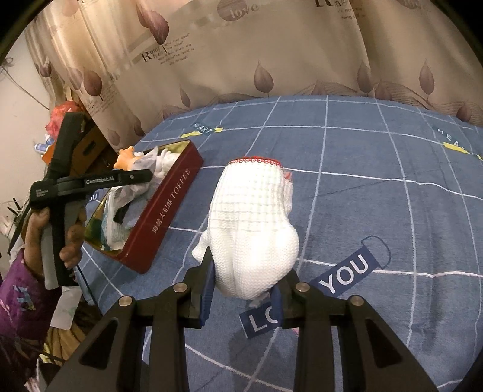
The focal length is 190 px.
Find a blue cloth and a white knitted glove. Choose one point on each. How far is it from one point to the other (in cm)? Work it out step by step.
Blue cloth: pixel (363, 180), depth: about 20.1 cm
White knitted glove: pixel (250, 236), depth: about 9.5 cm
Difference across the image: about 15.9 cm
Depth difference = 20.1 - 9.5 = 10.6 cm
Distance = sqrt(difference across the image^2 + depth difference^2) = sqrt(15.9^2 + 10.6^2) = 19.1 cm
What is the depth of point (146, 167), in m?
0.261
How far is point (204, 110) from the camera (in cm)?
52.7
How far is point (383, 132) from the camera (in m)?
0.238
